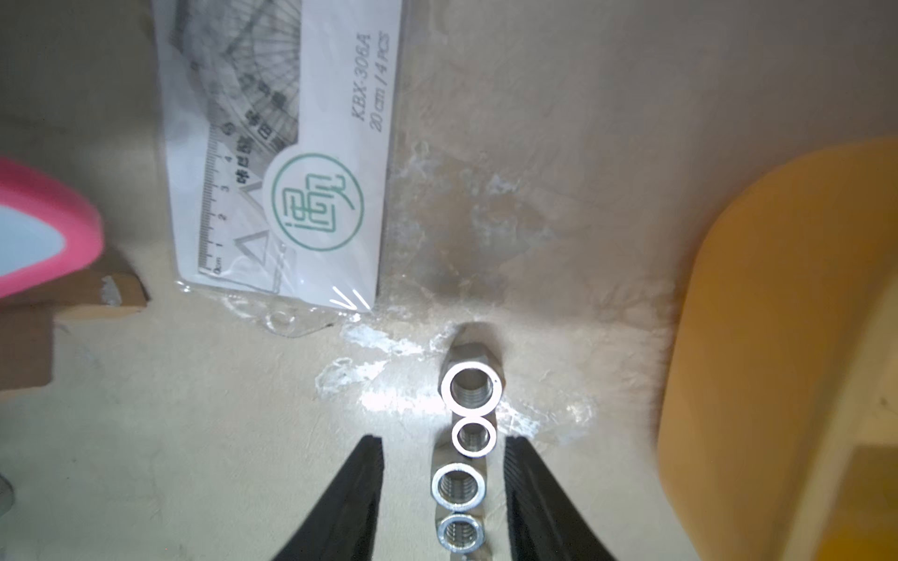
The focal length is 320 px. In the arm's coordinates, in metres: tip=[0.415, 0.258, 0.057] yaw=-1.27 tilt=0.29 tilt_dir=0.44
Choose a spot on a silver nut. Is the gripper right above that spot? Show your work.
Silver nut: at (472, 369)
Where the gripper would land: (449, 397)
Gap right in the picture: about 0.009 m
Gap up in the picture: about 0.009 m
Picture right, in the arm's axes = (cos(yaw), sin(yaw)) = (cos(-1.27), sin(-1.27)) = (0.296, -0.955)
Picture up, in the arm's axes = (-sin(yaw), cos(yaw)) = (0.955, 0.296)
Move = gap right * picture right + gap up * picture up = 0.009 * (0.296, -0.955) + 0.009 * (0.955, 0.296) = (0.011, -0.006) m
Target = tip + move = (0.415, 0.258) + (0.011, -0.006) = (0.426, 0.252) m
Length of the move = sqrt(0.011^2 + (-0.006)^2) = 0.013 m
Lined up (within 0.02 m)? 0.013 < 0.02, so yes
